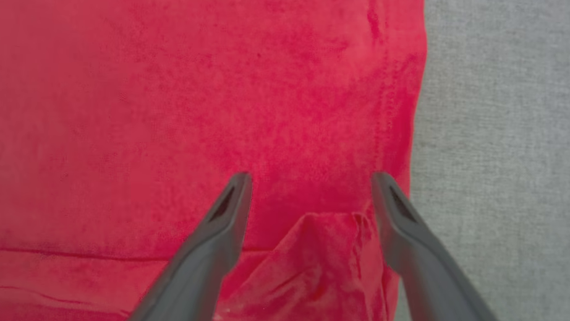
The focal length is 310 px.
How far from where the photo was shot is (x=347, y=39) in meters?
0.14

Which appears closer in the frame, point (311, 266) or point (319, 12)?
point (311, 266)

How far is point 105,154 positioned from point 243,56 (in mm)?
81

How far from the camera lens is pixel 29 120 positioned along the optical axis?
15.4 centimetres

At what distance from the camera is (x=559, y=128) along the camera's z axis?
137mm

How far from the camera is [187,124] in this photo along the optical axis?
0.484ft

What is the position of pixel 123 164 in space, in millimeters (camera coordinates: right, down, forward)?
(-76, 2, 149)

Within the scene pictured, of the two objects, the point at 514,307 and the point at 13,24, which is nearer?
the point at 514,307

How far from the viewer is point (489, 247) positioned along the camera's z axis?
13.6cm

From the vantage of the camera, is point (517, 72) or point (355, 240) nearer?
point (355, 240)

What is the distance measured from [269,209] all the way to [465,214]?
0.304 ft

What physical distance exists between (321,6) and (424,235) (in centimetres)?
12.1

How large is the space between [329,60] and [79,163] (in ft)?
0.43

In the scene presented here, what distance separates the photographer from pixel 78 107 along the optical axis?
152 millimetres

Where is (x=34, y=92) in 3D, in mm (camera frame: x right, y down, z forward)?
(-124, -34, 155)

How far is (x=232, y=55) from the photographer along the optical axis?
0.15 m

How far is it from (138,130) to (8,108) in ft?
0.23

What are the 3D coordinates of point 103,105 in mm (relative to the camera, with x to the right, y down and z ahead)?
(-87, -27, 151)

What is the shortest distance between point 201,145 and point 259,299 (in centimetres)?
7.5

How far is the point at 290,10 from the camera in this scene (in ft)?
0.49

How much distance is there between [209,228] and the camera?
0.08 m
